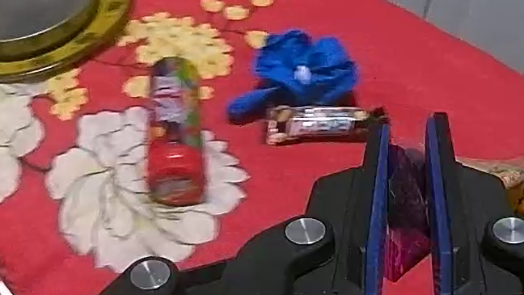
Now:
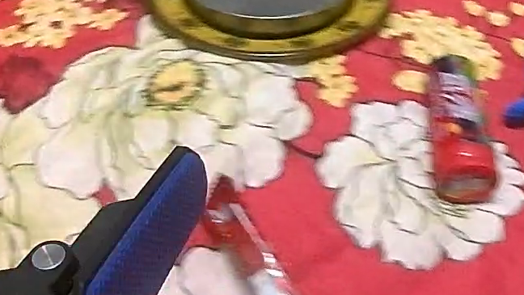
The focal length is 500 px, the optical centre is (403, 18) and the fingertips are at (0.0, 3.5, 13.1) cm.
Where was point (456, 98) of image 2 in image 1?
[165, 100]
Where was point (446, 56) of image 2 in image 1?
[165, 58]
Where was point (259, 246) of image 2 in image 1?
out of view
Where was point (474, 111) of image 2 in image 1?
[181, 112]
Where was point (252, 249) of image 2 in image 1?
out of view
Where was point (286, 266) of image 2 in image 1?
[16, 276]
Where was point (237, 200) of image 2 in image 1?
out of view
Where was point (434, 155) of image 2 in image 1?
[148, 159]
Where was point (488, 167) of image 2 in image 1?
[191, 168]
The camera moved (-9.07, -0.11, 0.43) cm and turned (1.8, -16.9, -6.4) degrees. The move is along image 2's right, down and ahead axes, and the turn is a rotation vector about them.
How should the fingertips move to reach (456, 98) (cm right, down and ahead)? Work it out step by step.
In image 1: (165, 100)
Lens distortion: too large to triangulate
Estimated depth ≈ 28.6 cm
Right of the camera = (x - centre x) · depth / focal length = (456 - 403) · 28.6 / 500 = 3.0 cm
Down from the camera = (y - centre y) · depth / focal length = (98 - 18) · 28.6 / 500 = 4.6 cm
From the fingertips = (right, down, depth) - fingertips = (3.0, 4.6, 28.6) - (0.0, 3.5, 13.1) = (3.0, 1.1, 15.5) cm
Between the fingers? no
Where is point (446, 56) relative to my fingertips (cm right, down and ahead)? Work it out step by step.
In image 1: (165, 58)
Lens distortion: too large to triangulate
Estimated depth ≈ 31.9 cm
Right of the camera = (x - centre x) · depth / focal length = (446 - 403) · 31.9 / 500 = 2.7 cm
Down from the camera = (y - centre y) · depth / focal length = (56 - 18) · 31.9 / 500 = 2.4 cm
From the fingertips = (right, down, depth) - fingertips = (2.7, 2.4, 31.9) - (0.0, 3.5, 13.1) = (2.7, -1.1, 18.8) cm
Between the fingers? no
